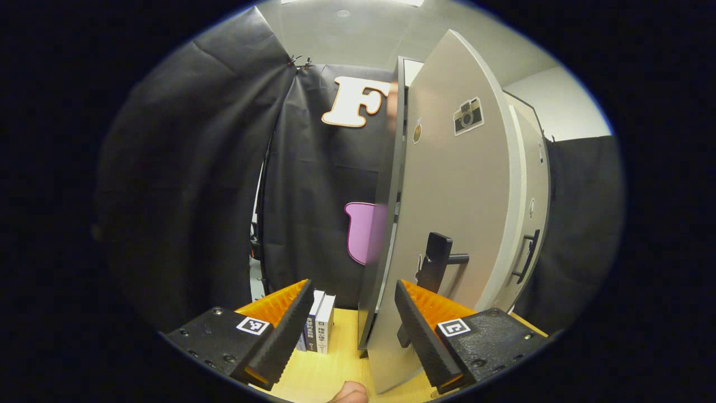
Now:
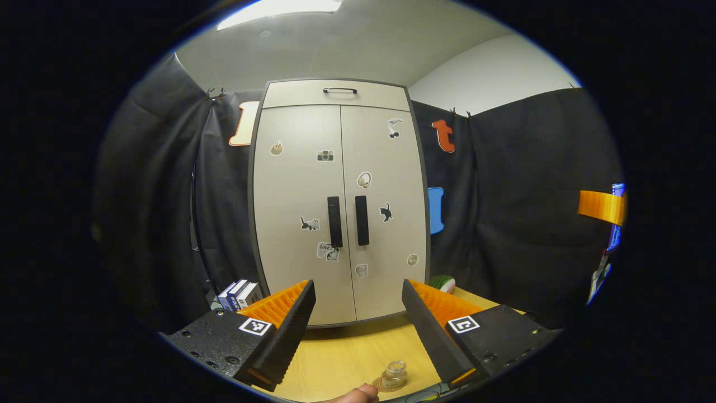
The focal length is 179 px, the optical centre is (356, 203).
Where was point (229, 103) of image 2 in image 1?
[320, 74]
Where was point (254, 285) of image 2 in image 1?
[332, 300]
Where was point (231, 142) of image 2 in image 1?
[325, 119]
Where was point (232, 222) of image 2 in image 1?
[311, 217]
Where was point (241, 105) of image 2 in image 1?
[337, 79]
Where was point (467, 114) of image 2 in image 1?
[552, 139]
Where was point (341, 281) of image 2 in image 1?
hidden
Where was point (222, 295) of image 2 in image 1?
hidden
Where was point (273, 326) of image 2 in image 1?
on the gripper
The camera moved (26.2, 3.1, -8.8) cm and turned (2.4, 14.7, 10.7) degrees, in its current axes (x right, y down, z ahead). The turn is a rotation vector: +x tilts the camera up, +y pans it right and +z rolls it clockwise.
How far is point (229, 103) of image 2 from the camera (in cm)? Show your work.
In image 1: (320, 74)
Lens distortion: too large to triangulate
Depth ≈ 64.9 cm
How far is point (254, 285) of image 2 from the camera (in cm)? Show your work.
In image 1: (332, 300)
Lens distortion: too large to triangulate
Depth ≈ 54.3 cm
